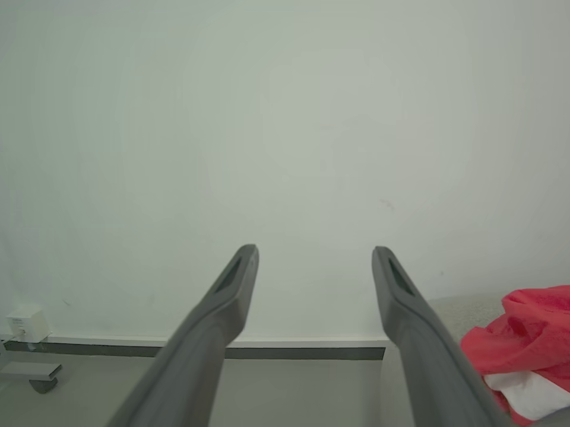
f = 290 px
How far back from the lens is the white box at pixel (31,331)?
around 79.9 cm

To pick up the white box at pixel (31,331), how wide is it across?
around 9.8 cm

